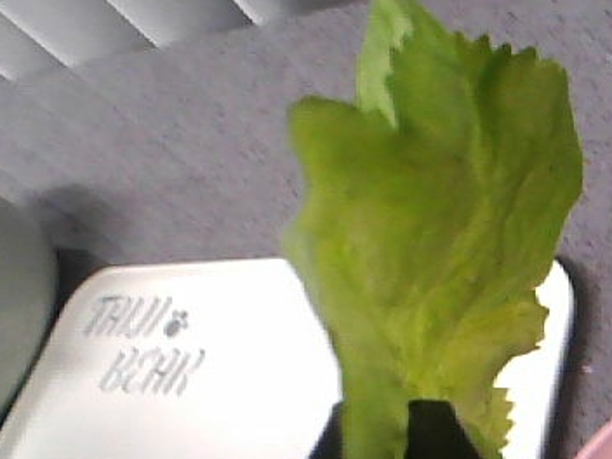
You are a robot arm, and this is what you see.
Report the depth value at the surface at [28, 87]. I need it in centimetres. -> 93.6
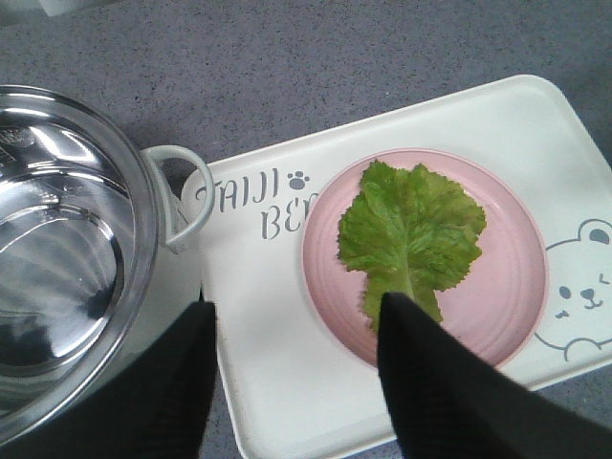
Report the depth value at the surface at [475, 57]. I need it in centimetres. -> 49.0
